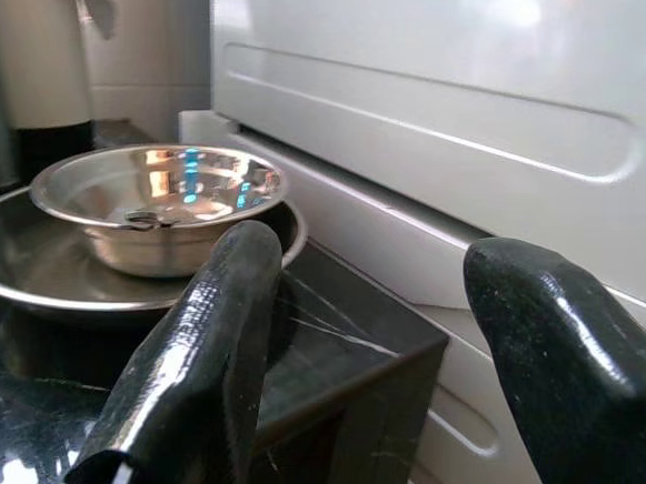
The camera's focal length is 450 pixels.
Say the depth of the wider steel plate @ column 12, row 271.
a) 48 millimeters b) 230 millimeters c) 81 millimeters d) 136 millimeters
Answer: b
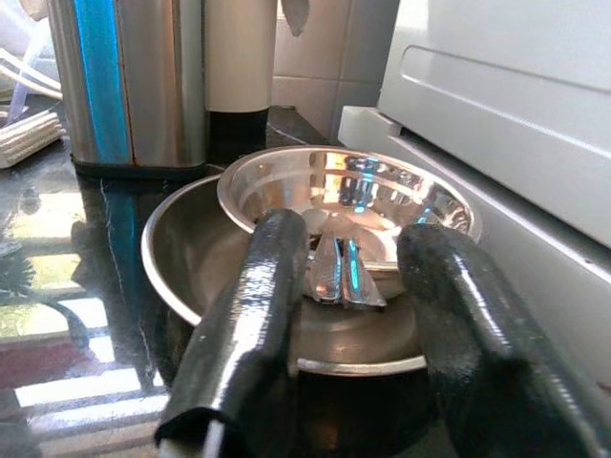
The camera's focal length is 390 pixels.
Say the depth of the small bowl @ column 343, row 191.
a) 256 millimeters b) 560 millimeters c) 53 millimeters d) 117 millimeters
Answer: a
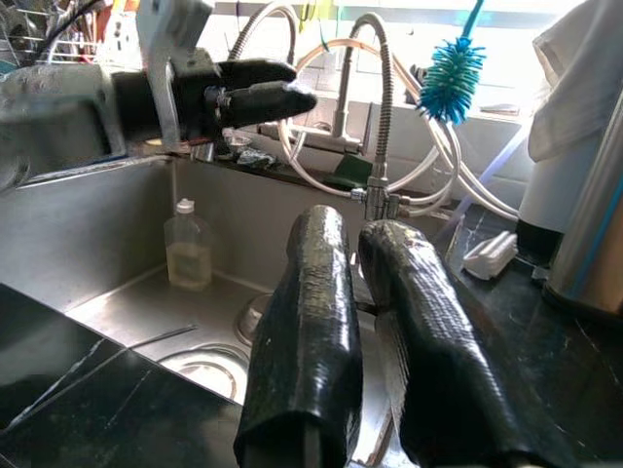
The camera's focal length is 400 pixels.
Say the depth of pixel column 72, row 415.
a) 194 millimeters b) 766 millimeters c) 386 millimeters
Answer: a
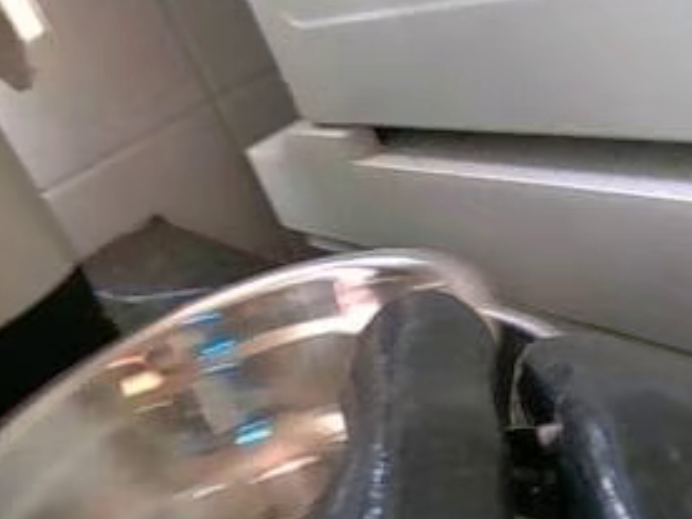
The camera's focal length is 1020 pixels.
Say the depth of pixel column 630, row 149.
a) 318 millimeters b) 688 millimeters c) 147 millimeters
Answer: a
